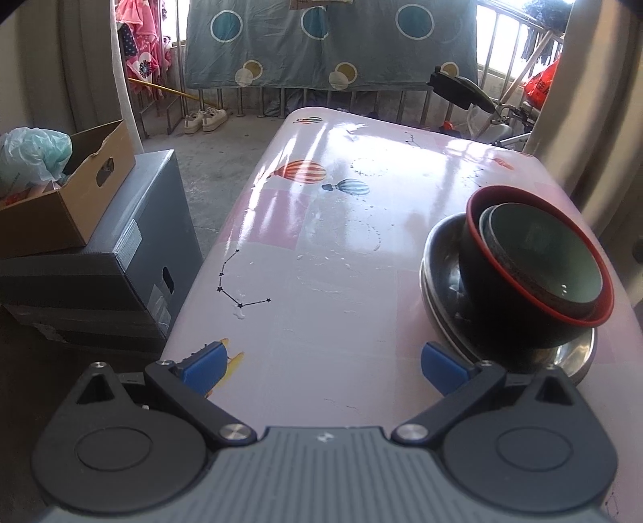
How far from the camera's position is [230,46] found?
4.586 feet

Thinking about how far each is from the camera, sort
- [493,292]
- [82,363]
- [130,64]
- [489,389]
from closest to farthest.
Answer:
1. [489,389]
2. [493,292]
3. [82,363]
4. [130,64]

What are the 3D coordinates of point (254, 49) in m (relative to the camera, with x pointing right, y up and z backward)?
(-0.413, 1.356, -1.416)

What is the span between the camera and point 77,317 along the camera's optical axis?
50.2cm

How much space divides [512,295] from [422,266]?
83 millimetres

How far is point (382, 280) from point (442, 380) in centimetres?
17.6

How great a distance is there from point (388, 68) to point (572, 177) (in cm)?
126.7

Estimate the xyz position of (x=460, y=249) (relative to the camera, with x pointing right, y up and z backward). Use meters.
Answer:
(0.104, 0.019, -0.213)

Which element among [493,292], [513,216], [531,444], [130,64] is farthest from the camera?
[130,64]

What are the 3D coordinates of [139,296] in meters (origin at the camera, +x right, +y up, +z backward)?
(-0.334, -0.041, -0.475)

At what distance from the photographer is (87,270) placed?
1.338ft

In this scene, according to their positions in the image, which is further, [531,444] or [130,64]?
[130,64]

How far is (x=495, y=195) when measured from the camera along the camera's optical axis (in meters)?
0.23

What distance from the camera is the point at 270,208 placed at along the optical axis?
34.6cm

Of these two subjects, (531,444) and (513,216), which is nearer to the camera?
(531,444)

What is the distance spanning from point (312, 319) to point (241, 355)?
6.7 cm

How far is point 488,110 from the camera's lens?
42.65 inches

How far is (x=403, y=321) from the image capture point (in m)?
0.26

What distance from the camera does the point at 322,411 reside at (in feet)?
0.67

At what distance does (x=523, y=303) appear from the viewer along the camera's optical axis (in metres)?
0.16

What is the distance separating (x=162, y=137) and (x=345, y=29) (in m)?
1.29

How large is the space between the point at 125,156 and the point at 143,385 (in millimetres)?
640
